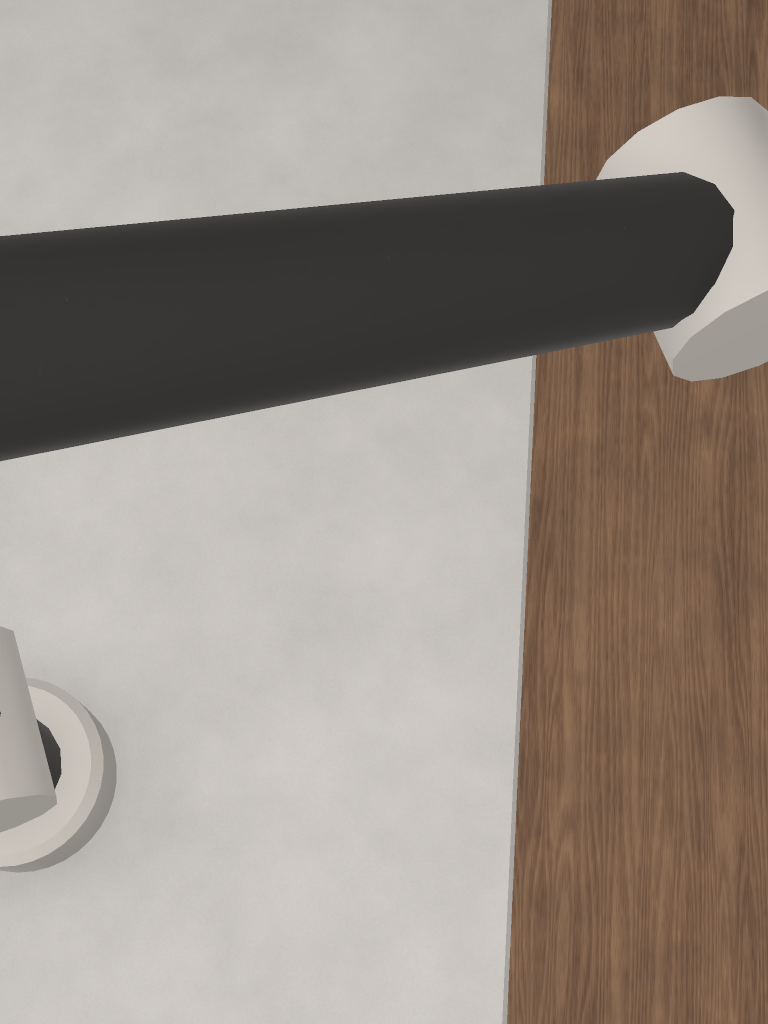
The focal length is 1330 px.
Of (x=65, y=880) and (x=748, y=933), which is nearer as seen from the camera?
(x=65, y=880)

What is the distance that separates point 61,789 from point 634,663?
98.4cm

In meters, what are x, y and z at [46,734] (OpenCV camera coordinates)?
(-0.128, 0.084, 0.503)

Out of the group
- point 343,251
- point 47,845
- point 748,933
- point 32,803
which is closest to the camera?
point 343,251

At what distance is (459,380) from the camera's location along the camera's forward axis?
60.8 centimetres

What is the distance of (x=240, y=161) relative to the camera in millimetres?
647

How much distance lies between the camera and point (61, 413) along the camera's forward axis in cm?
25.1

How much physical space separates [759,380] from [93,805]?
1.176 metres

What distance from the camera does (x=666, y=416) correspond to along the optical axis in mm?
1509

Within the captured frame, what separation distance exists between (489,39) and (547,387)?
2.842ft

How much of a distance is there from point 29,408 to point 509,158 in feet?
1.472

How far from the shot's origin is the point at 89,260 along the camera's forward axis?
0.829 feet

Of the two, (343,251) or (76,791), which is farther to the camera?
(76,791)

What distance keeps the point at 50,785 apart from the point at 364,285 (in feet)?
0.781

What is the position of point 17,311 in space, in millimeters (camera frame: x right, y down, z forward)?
(-66, -36, 240)

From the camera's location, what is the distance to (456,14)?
0.676 meters

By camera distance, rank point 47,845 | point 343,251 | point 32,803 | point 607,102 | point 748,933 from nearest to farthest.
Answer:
point 343,251, point 32,803, point 47,845, point 748,933, point 607,102

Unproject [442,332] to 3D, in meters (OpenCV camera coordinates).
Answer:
(0.013, -0.041, 0.303)

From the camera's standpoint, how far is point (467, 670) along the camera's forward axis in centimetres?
56.2

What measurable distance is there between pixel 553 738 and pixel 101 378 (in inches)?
46.76

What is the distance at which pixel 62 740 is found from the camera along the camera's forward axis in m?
0.518

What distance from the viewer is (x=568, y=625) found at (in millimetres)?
1427
